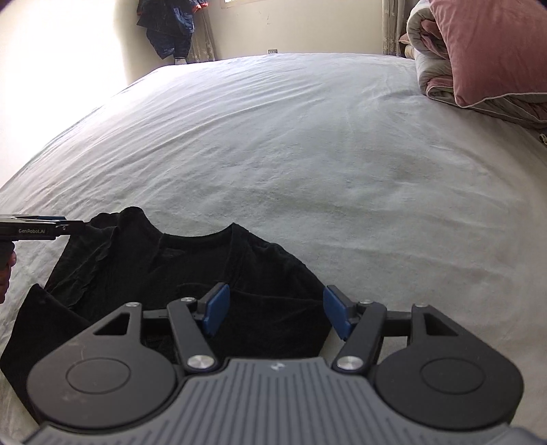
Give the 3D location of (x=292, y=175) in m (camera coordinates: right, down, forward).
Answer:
(0.021, -0.064, 0.316)

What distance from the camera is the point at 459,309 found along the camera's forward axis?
16.5 centimetres

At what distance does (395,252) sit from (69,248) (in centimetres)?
40.5

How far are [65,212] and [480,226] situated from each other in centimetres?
63.3

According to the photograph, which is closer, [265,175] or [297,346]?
[297,346]

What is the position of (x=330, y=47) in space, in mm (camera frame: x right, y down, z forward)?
(463, -1524, 1731)

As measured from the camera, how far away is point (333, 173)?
311mm

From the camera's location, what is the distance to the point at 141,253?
0.835 ft

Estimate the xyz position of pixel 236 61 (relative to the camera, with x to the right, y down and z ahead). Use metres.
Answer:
(-0.196, -0.811, 1.049)

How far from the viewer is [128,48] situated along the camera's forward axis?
1.515 meters

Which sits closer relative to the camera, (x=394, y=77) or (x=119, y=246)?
(x=119, y=246)

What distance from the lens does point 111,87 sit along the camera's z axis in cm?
154.5

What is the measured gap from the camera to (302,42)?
5.818ft

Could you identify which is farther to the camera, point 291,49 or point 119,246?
point 291,49

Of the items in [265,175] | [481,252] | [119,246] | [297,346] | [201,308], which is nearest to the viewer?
[201,308]

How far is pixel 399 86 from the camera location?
1.827ft

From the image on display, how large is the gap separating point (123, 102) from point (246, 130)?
2.829 feet

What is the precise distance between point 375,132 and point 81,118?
4.466 feet

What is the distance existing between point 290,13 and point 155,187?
220.1cm

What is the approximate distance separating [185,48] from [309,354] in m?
2.440

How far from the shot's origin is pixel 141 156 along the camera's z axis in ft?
1.419

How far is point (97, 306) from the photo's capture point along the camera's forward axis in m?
0.209

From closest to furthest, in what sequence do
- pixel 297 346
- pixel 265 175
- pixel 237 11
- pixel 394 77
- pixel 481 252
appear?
pixel 297 346 → pixel 481 252 → pixel 265 175 → pixel 394 77 → pixel 237 11
